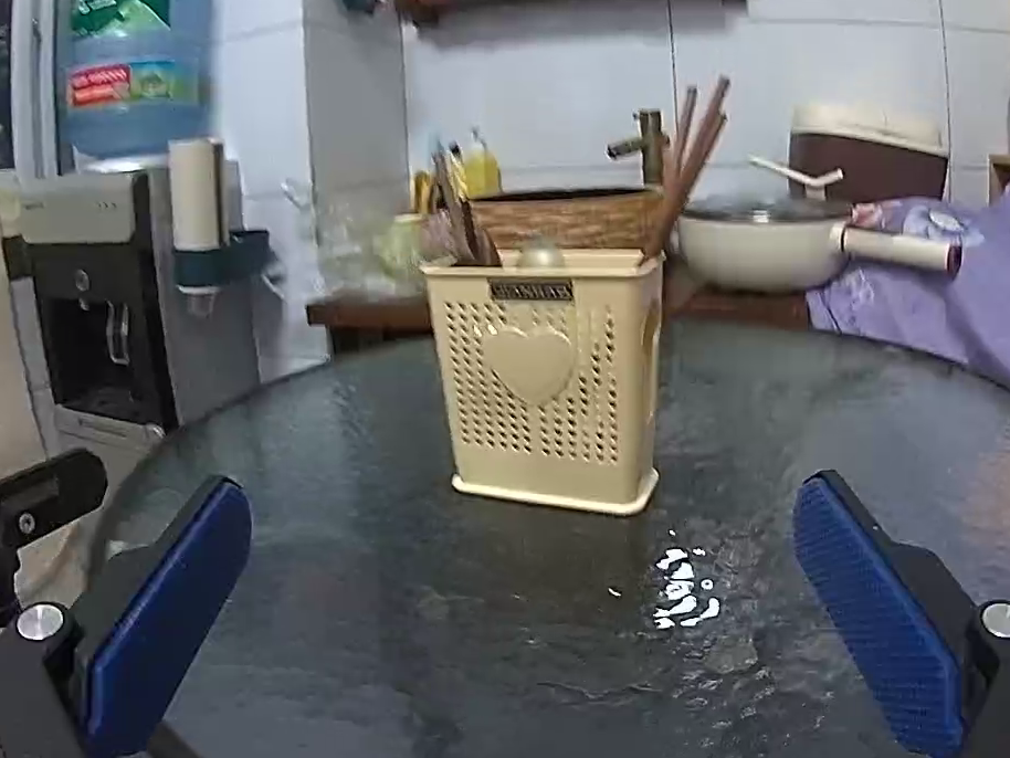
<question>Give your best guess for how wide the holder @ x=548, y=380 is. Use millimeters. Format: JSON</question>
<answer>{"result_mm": 138}</answer>
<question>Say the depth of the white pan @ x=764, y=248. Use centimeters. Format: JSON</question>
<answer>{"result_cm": 92.1}</answer>
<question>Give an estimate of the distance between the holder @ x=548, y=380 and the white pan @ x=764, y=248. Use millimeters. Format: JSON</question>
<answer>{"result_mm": 619}</answer>
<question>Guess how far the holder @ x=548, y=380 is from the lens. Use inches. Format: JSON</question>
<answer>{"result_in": 16.1}</answer>
